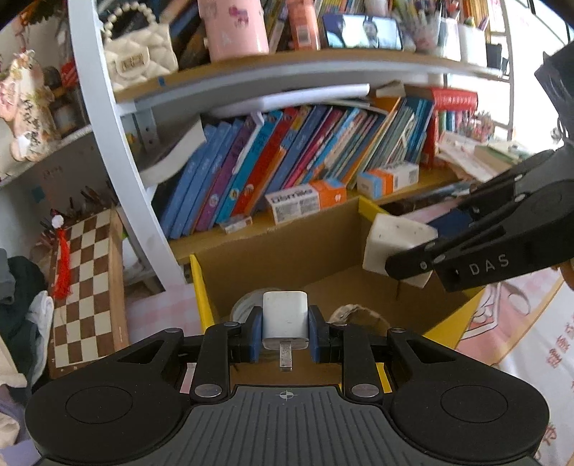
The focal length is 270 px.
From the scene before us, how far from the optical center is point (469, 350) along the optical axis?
0.839 ft

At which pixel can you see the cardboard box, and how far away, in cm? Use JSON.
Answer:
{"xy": [287, 243], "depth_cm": 34.2}

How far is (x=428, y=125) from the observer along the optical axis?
1.766 ft

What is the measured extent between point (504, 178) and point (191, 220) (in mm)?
476

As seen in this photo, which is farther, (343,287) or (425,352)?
(343,287)

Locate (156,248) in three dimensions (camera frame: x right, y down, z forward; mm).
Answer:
(-210, 2, 392)

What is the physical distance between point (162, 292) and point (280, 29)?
0.51m

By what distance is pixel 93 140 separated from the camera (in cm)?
49.0

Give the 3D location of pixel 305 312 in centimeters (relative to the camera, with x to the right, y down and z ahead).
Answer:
(0.9, 3.4, 13.7)

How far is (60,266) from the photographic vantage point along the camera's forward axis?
1.057ft

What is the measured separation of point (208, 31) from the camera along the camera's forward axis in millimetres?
268

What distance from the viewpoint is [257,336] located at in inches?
4.23

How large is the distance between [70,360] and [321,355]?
375mm

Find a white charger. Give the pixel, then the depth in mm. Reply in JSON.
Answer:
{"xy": [286, 319], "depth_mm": 135}

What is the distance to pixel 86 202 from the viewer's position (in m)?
0.50

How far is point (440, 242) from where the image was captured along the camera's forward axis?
0.13 m

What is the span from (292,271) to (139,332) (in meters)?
0.26

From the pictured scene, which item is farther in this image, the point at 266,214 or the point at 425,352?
the point at 266,214

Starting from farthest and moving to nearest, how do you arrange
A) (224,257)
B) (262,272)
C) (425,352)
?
(262,272) > (224,257) > (425,352)
